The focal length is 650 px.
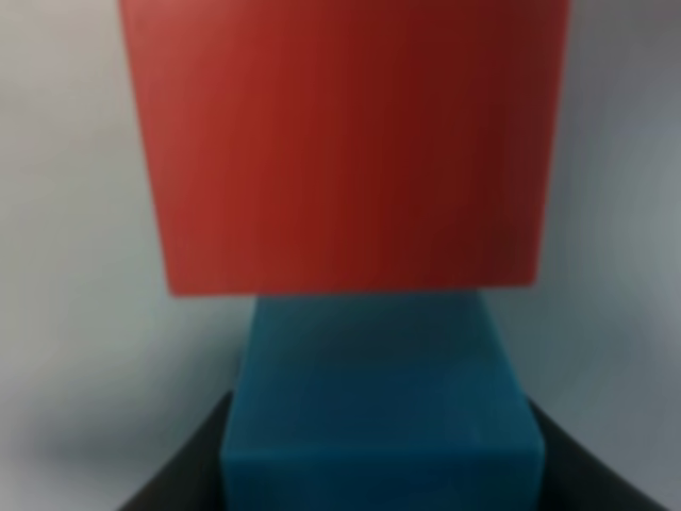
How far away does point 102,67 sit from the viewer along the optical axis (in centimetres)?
11.7

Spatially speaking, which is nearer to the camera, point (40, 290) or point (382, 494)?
point (382, 494)

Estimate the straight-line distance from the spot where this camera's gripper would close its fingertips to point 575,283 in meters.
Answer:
0.060

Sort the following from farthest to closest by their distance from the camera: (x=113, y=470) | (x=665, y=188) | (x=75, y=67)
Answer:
(x=665, y=188) > (x=75, y=67) > (x=113, y=470)

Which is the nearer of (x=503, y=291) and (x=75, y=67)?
(x=75, y=67)

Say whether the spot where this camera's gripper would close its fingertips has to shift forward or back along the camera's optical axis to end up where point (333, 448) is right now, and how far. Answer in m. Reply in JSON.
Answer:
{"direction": "back", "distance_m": 0.023}

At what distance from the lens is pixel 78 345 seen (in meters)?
0.139

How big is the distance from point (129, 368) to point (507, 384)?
8.2cm

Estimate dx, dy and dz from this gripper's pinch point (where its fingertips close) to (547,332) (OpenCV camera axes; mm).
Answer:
(44, -12, 29)

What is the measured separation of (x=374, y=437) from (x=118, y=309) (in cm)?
6.6

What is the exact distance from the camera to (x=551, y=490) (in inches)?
4.10

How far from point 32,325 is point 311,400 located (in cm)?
6.8

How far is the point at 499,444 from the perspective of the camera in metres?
0.097

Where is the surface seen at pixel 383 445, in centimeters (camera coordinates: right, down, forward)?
(0.6, 2.8, 9.7)

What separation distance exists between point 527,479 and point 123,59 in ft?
0.321

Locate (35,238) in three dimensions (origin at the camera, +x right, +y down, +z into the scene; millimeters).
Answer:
(-60, -3, 128)

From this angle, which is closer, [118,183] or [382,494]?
[382,494]

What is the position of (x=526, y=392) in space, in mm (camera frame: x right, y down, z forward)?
(44, 32, 156)

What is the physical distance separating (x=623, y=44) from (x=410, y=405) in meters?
0.079

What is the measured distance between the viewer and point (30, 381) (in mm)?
141

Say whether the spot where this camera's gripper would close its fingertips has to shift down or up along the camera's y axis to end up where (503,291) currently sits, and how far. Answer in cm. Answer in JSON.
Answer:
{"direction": "up", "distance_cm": 2.2}

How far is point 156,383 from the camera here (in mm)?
145

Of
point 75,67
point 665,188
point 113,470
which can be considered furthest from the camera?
point 665,188

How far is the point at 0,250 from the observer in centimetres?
12.9

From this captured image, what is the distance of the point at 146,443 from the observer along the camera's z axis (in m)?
0.100

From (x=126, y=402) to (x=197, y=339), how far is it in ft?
0.076

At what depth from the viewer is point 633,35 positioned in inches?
4.84
